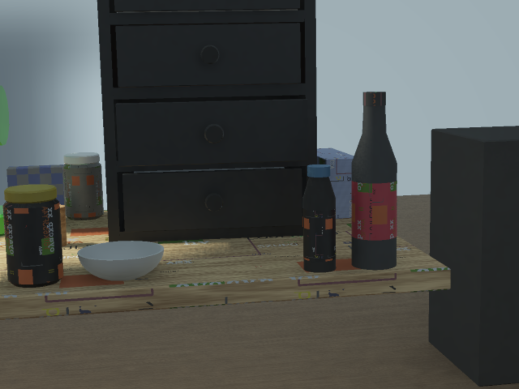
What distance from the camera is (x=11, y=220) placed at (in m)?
1.064

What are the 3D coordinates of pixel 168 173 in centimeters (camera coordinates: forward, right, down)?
(130.7, -13.8, -3.3)

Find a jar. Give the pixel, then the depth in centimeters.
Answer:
(83, 185), 149.9 centimeters

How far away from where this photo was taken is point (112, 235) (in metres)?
1.326

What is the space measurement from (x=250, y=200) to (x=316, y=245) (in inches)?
9.07

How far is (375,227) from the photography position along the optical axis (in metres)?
1.125

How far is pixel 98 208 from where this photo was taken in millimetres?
1521

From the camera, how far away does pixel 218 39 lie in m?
1.282

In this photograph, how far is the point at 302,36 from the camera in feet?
4.377

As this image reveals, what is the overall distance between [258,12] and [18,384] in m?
1.862

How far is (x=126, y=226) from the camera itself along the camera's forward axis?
4.311 ft

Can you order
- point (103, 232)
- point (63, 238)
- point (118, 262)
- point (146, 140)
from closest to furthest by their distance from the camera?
point (118, 262) < point (146, 140) < point (63, 238) < point (103, 232)

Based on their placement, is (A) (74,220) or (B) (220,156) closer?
(B) (220,156)

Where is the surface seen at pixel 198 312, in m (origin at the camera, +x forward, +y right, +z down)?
(3.474, -0.246, 0.474)

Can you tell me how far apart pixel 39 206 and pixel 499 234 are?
1.816 m

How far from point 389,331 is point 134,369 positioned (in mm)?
956

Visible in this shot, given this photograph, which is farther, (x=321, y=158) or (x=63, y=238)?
(x=321, y=158)

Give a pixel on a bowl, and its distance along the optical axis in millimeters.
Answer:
[121,266], 1071 millimeters

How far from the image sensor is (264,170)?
51.97 inches
